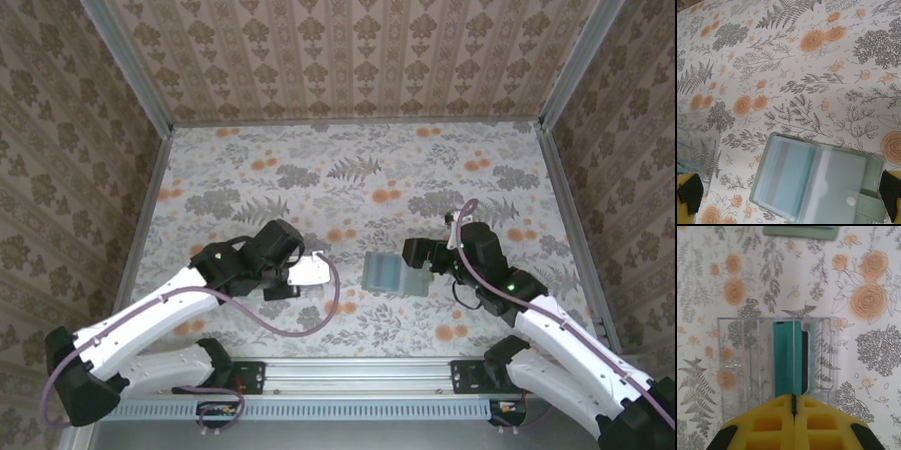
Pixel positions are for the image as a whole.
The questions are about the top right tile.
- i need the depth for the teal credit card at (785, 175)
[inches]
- 9.5 inches.
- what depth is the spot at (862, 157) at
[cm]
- I'd say 20.2 centimetres.
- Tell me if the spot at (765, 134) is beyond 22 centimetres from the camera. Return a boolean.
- true
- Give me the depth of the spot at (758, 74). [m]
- Looks like 0.353 metres.
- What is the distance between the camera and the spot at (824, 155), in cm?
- Its depth is about 22.8 centimetres.
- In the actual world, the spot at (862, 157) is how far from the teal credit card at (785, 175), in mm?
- Best guess: 100 millimetres.
